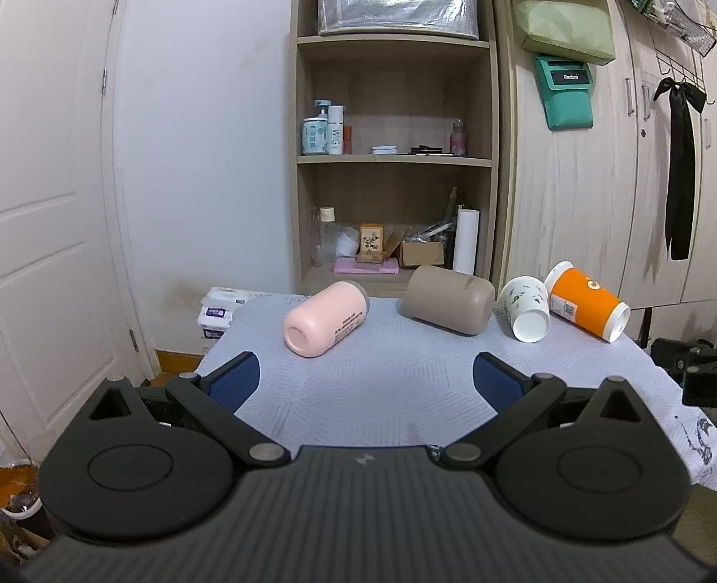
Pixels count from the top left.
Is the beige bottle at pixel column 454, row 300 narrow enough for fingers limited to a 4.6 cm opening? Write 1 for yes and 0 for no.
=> 0
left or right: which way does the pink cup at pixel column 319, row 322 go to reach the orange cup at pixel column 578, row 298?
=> right
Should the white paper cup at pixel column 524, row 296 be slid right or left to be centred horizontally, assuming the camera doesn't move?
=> left
